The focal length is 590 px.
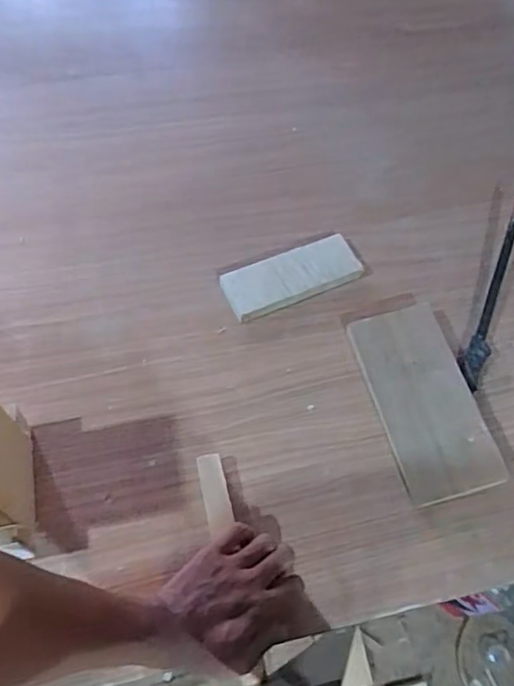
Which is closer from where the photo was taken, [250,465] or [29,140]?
[250,465]

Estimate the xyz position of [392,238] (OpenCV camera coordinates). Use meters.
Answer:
(0.171, -0.132, 0.742)

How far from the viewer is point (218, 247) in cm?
72.7

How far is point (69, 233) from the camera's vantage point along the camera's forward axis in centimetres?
71.1

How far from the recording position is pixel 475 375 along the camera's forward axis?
25.68 inches

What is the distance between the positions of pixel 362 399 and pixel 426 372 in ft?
0.241

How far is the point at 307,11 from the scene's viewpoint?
0.943 m

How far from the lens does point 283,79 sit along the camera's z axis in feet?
2.859

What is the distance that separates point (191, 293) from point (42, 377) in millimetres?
188

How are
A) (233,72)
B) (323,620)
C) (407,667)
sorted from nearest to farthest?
(323,620), (233,72), (407,667)

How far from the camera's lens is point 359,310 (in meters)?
0.689

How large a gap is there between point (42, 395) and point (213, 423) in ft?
0.592

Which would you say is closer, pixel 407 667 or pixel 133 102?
pixel 133 102

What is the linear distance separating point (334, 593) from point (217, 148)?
570 millimetres

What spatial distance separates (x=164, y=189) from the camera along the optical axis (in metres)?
0.760

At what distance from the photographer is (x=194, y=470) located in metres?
0.590

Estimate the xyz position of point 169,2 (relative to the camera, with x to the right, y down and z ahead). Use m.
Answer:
(-0.145, -0.561, 0.958)

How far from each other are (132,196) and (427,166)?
0.401m

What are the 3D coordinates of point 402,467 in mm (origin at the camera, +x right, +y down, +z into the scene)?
(147, 126, 599)

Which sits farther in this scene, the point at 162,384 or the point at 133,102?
the point at 133,102

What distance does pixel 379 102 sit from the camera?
0.846 m

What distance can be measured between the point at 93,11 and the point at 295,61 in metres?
0.339

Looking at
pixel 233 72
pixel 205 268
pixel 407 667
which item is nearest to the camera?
pixel 205 268
